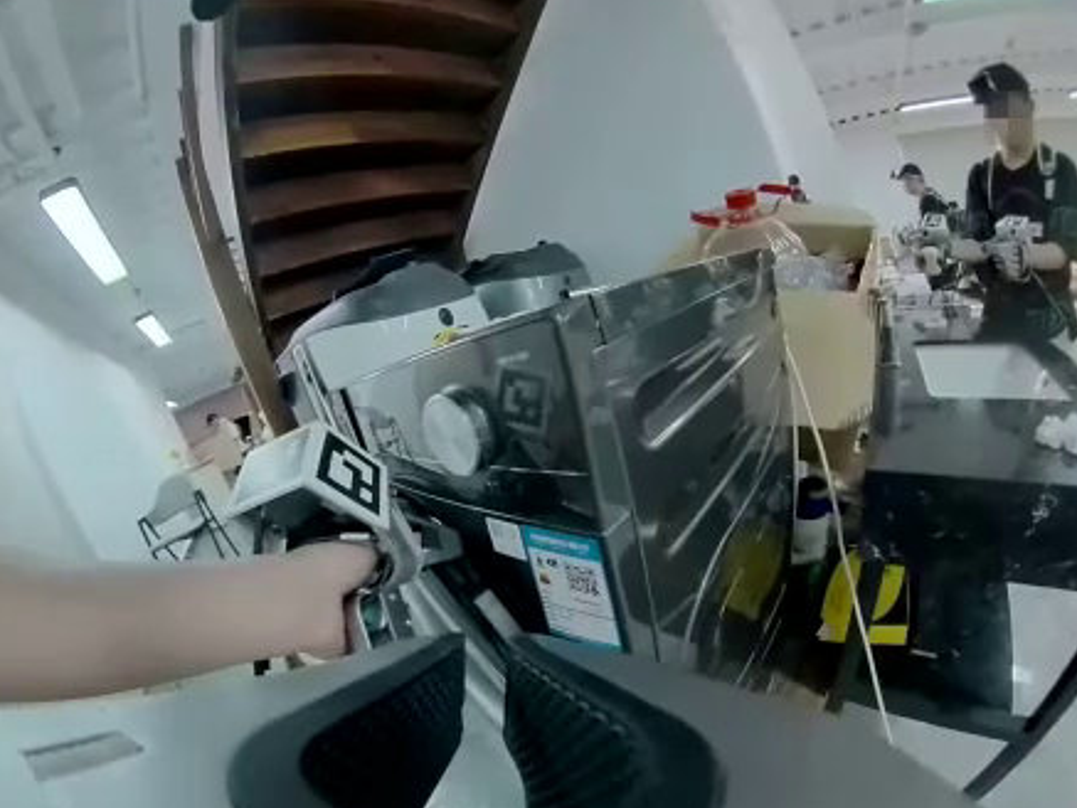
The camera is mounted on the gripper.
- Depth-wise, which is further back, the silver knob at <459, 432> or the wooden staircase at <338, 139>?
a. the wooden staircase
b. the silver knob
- a. the wooden staircase
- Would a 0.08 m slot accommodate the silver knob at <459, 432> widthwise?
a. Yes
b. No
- a. Yes
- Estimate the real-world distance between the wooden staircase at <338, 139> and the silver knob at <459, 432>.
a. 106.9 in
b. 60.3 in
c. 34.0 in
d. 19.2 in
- b. 60.3 in
